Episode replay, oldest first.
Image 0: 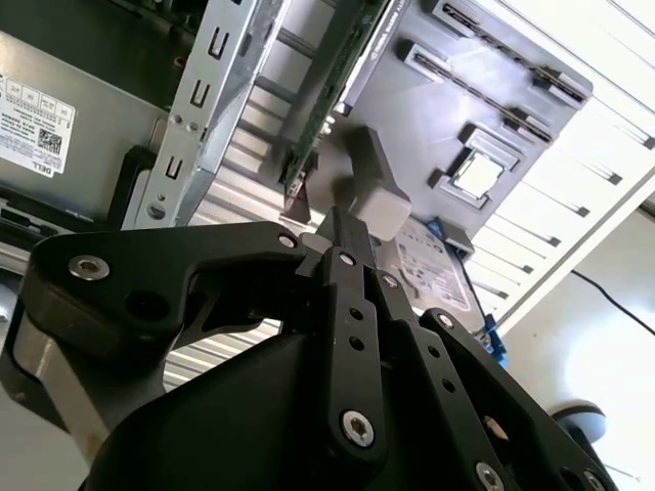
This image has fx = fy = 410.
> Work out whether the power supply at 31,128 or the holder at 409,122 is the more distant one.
The holder.
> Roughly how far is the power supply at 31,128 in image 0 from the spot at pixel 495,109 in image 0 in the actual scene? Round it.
About 32cm.
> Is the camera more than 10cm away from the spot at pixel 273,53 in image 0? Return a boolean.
True
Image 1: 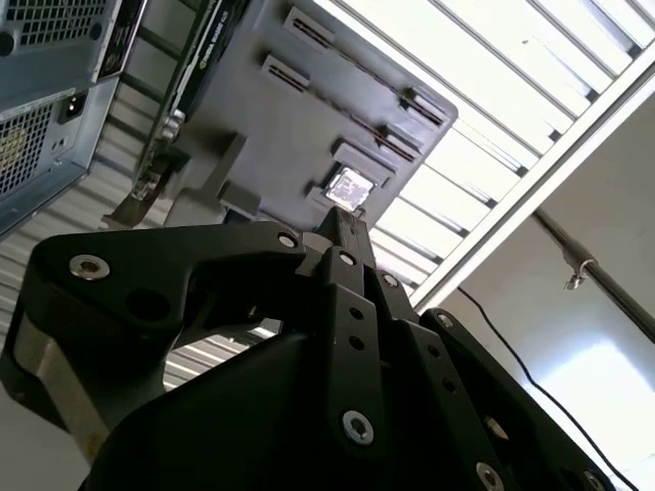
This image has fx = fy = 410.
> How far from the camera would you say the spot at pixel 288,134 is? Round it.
About 34cm.
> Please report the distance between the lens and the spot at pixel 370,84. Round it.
About 32cm.
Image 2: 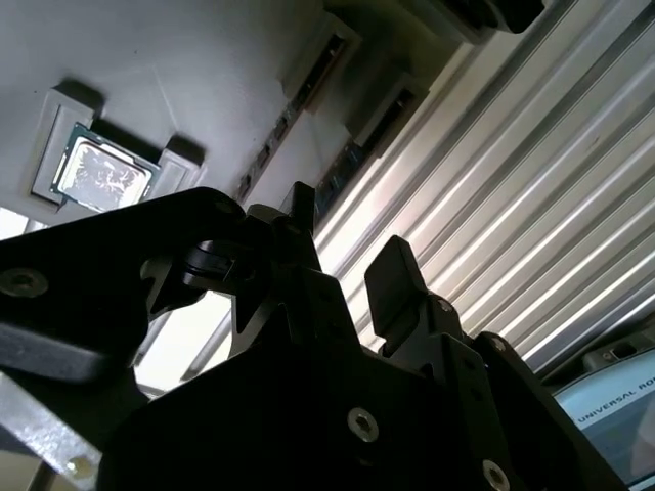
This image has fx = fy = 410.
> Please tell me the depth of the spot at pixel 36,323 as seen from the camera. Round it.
About 6cm.
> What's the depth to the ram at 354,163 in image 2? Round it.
About 19cm.
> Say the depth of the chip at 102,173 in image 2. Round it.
About 18cm.
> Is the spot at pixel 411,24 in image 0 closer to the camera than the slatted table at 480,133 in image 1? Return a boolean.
True
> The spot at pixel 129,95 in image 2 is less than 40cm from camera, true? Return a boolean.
True
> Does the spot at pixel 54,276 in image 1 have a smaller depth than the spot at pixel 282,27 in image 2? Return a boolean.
True
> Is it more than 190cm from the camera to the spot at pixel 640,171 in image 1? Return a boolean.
False
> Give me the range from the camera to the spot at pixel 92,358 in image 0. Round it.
About 7cm.
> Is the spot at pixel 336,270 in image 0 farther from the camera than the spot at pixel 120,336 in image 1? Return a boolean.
True
